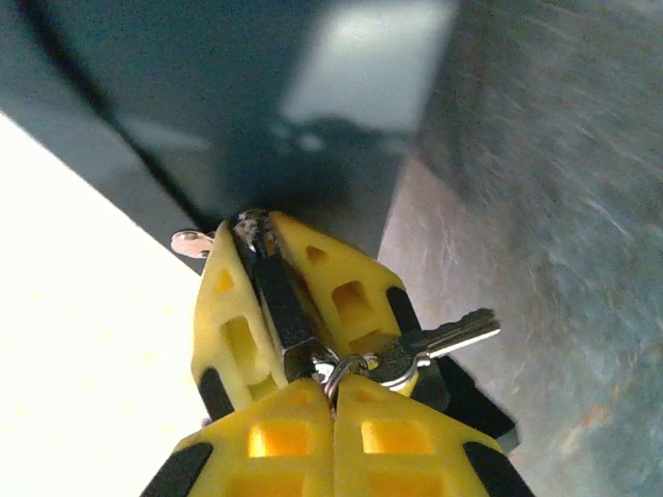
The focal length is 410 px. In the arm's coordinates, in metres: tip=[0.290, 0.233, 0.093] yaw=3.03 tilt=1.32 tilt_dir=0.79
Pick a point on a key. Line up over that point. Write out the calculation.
Key: at (448, 335)
Spot straight below the gripper: (470, 339)
Offset right in the picture ~ -0.003 m
Offset up in the picture ~ -0.004 m
Picture right, in the arm's axes = (cos(yaw), sin(yaw)) = (cos(3.03), sin(3.03)) = (-0.994, 0.111)
Picture up, in the arm's axes = (-sin(yaw), cos(yaw)) = (-0.111, -0.994)
Move = offset right * picture right + offset up * picture up = -0.003 * (-0.994, 0.111) + (-0.004) * (-0.111, -0.994) = (0.003, 0.004) m
New position = tip + move = (0.290, 0.233) + (0.003, 0.004) = (0.293, 0.237) m
Distance to move = sqrt(0.003**2 + 0.004**2) = 0.005 m
Lined up before the move (within 0.02 m)? 0.005 < 0.02, so yes
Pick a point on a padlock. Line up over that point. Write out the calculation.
Padlock: at (278, 300)
Spot straight below the gripper: (470, 339)
Offset right in the picture ~ -0.025 m
Offset up in the picture ~ 0.006 m
Picture right, in the arm's axes = (cos(yaw), sin(yaw)) = (cos(3.03), sin(3.03)) = (-0.994, 0.111)
Picture up, in the arm's axes = (-sin(yaw), cos(yaw)) = (-0.111, -0.994)
Move = offset right * picture right + offset up * picture up = -0.025 * (-0.994, 0.111) + 0.006 * (-0.111, -0.994) = (0.024, -0.009) m
New position = tip + move = (0.290, 0.233) + (0.024, -0.009) = (0.314, 0.224) m
Distance to move = sqrt(0.024**2 + (-0.009)**2) = 0.026 m
Lined up before the move (within 0.02 m)? 0.026 >= 0.02, so no
